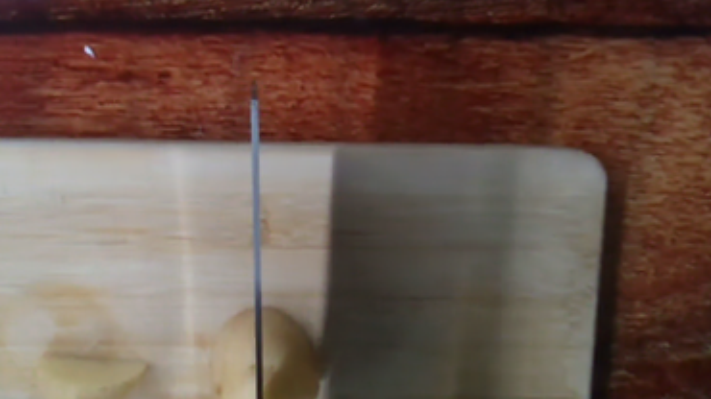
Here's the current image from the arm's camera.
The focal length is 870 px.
Query: Determine whether point 12,394 is located at a distance greater than 15 cm from the camera. Yes or no?
Result: Yes.
Query: Determine whether point 360,152 is located at a distance greater than 43 cm from the camera. Yes or no?
Result: No.
Query: Determine whether point 91,355 is located at a distance greater than 50 cm from the camera. Yes or no?
Result: No.
Query: Determine whether point 400,254 is located at a distance greater than 70 cm from the camera. Yes or no?
Result: No.
